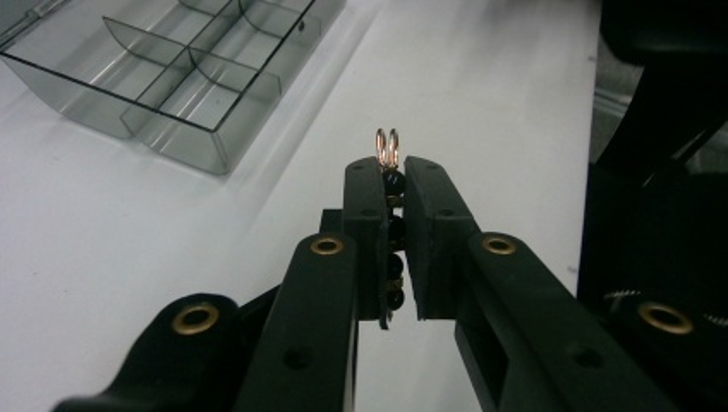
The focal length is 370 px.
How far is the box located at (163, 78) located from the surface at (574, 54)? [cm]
29.6 cm
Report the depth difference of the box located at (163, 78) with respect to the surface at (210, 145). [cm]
3.8 cm
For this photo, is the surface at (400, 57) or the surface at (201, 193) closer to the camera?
the surface at (201, 193)
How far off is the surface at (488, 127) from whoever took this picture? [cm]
24.8 cm
